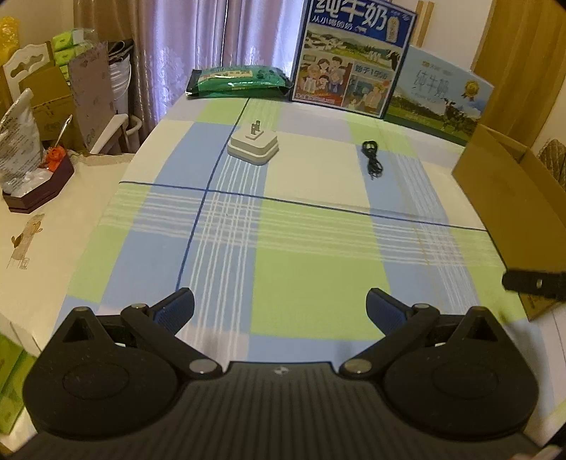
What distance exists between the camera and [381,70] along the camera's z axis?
0.46 m

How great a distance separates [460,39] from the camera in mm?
529

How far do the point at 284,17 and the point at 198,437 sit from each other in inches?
60.60

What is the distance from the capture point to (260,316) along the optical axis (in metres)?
0.23

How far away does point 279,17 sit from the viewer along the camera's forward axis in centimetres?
105.4

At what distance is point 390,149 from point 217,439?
0.52 metres

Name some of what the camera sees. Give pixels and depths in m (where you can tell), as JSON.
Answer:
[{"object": "green packet", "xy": [240, 81], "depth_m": 0.478}, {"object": "checked tablecloth", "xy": [311, 276], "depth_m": 0.264}, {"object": "dark tray", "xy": [41, 189]}, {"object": "white plug adapter", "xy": [253, 147], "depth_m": 0.349}, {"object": "cardboard box", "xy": [510, 198]}]

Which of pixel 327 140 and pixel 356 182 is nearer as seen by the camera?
pixel 356 182

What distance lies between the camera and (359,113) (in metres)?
0.55

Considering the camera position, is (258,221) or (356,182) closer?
(258,221)

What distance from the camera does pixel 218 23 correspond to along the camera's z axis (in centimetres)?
101.9

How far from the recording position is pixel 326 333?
8.87 inches

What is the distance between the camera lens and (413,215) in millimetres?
353

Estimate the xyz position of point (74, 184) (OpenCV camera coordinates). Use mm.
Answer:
(-662, -142, 639)

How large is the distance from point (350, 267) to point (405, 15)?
0.51 m

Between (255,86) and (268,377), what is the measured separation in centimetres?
54.8

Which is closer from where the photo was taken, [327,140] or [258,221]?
[258,221]

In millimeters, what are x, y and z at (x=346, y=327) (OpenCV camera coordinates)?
(60, 92, 232)
